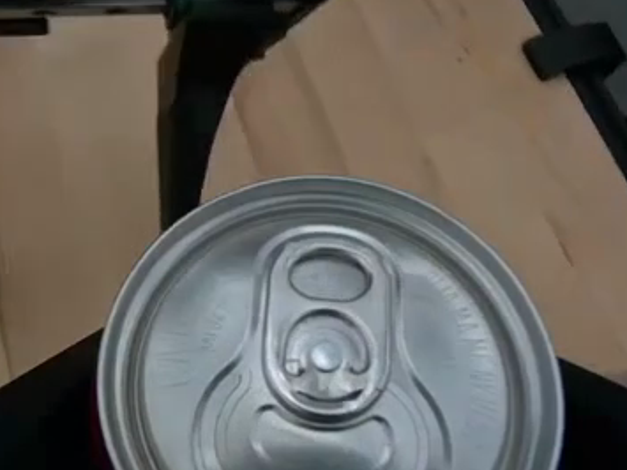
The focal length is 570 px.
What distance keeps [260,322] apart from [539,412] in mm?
37

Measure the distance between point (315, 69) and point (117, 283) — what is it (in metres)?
0.160

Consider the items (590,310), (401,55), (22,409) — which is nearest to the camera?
(22,409)

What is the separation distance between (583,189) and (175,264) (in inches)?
11.84

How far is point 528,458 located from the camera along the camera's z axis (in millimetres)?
72

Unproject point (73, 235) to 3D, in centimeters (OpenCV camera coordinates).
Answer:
(-11.5, 0.0, 26.2)

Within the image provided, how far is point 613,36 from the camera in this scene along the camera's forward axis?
361 millimetres

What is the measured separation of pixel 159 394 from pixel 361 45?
0.981 feet

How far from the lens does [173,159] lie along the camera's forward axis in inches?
6.45

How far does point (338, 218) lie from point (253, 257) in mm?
14

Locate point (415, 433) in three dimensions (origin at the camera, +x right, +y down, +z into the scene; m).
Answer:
(0.012, 0.025, 0.072)

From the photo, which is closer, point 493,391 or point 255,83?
point 493,391

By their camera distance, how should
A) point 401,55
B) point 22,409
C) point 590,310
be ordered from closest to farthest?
1. point 22,409
2. point 590,310
3. point 401,55

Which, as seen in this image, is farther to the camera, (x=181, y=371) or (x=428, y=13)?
(x=428, y=13)

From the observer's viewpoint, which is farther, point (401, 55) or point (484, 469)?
point (401, 55)

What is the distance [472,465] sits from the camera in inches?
2.78

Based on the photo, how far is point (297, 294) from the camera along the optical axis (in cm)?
7.6

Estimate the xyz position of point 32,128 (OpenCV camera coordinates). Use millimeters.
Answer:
(-143, -55, 278)

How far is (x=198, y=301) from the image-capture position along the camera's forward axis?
76 millimetres

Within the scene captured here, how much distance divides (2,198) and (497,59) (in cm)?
28.4

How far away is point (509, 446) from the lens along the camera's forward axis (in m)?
0.072

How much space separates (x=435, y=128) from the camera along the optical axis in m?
0.324

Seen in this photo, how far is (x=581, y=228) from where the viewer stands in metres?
0.319
